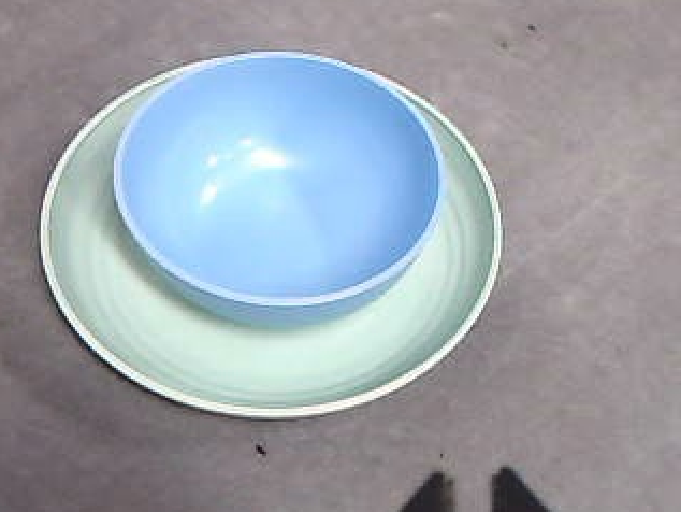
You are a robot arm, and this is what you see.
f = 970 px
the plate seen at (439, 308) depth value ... 43.3 cm
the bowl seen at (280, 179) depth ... 47.5 cm
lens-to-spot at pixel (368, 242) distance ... 45.0 cm
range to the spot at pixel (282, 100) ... 46.7 cm
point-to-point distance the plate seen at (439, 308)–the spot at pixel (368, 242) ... 4.6 cm
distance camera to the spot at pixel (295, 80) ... 46.3 cm
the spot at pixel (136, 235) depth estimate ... 40.6 cm
